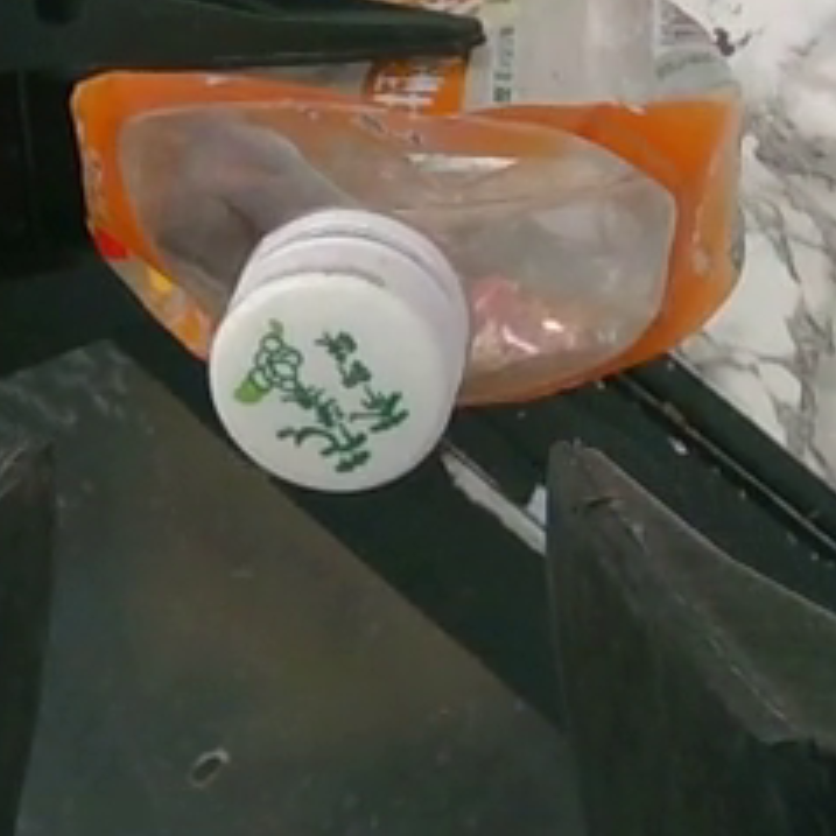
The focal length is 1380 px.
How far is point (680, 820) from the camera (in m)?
0.085
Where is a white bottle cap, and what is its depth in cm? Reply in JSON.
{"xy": [344, 337], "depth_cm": 15.9}
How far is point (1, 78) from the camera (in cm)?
26.8
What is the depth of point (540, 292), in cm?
20.6
